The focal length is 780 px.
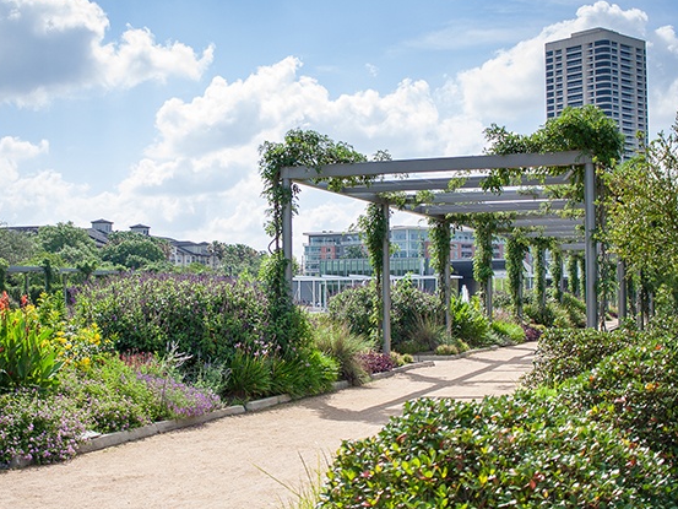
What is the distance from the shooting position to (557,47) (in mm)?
15125

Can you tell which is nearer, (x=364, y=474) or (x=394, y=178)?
(x=364, y=474)

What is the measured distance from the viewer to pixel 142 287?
9428 mm

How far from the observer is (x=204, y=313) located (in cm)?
922

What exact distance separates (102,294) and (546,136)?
6.14 metres

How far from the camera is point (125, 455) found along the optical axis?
6.12 m

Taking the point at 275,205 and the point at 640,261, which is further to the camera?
the point at 275,205

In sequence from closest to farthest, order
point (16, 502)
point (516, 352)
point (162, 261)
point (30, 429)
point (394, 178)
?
point (16, 502)
point (30, 429)
point (394, 178)
point (516, 352)
point (162, 261)

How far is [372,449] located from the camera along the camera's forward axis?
2.99 meters

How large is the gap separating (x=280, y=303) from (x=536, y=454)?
7517 millimetres

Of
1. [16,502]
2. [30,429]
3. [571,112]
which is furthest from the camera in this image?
[571,112]

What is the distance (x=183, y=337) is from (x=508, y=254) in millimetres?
14356

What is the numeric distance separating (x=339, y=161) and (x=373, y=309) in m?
4.09

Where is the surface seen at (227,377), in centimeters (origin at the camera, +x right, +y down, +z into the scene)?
(-125, 137, 863)

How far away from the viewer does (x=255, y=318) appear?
9.68 metres

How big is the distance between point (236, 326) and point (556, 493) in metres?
6.86

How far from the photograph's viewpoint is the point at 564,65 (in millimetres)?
14618

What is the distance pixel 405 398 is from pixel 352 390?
95 centimetres

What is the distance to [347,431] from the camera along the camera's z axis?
7263mm

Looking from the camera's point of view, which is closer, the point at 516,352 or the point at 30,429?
the point at 30,429

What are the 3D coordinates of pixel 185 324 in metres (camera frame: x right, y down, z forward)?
(-1.82, 0.83, 9.13)

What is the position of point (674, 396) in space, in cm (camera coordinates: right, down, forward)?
(166, 71, 396)

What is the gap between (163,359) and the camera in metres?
8.60
